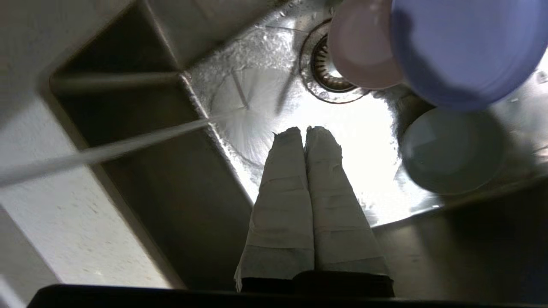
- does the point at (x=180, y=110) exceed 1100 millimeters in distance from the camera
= Nope.
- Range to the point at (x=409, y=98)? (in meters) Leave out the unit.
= 0.392
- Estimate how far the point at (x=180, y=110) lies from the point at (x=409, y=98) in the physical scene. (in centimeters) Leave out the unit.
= 35.3
